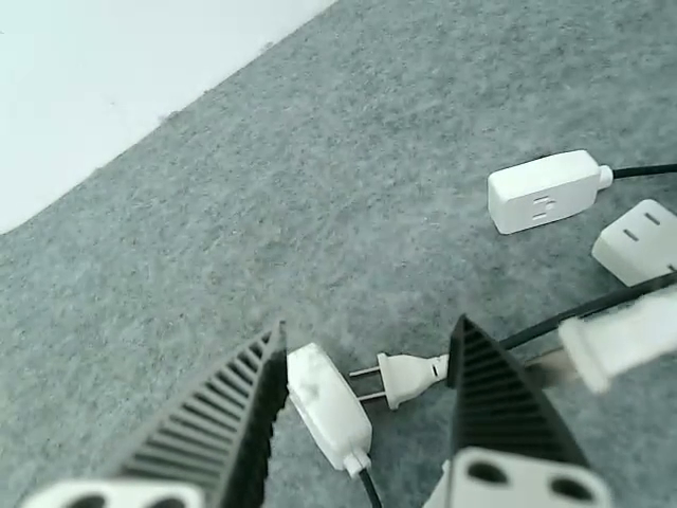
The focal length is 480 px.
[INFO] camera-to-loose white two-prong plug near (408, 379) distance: 212 millimetres.
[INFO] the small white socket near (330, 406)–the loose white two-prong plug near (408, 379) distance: 38 millimetres.
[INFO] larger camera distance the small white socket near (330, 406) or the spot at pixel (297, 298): The spot at pixel (297, 298).
